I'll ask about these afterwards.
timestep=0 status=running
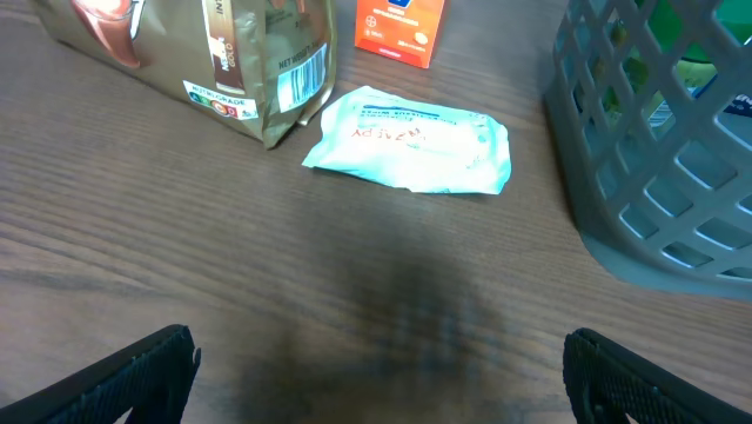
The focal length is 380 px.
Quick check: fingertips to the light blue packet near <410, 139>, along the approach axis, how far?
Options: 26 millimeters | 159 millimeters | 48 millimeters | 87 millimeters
159 millimeters
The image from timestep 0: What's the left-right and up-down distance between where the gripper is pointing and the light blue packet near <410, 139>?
Right: 20 millimeters, up: 9 millimeters.
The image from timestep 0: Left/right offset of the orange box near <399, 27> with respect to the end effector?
Right: 17 millimeters.
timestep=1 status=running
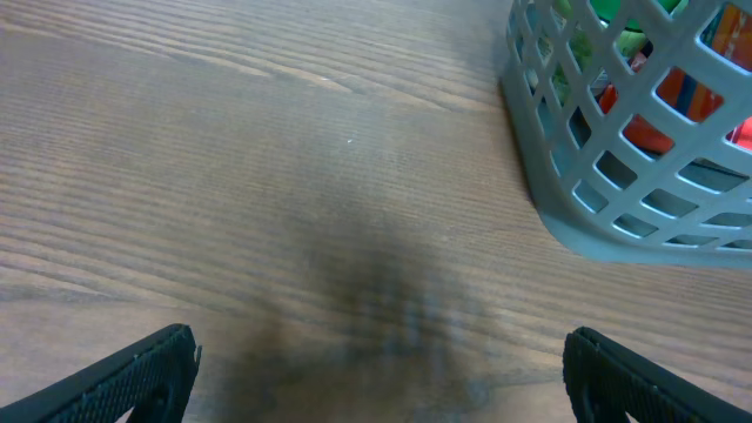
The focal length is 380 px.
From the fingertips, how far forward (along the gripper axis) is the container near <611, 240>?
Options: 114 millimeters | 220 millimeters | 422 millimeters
114 millimeters
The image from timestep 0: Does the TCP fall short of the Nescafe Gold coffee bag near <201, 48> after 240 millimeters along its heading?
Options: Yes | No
No
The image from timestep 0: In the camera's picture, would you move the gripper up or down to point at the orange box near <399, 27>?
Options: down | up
up
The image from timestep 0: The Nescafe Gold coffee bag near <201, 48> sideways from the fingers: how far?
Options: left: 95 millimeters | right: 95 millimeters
left: 95 millimeters
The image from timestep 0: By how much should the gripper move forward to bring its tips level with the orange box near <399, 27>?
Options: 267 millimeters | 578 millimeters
267 millimeters
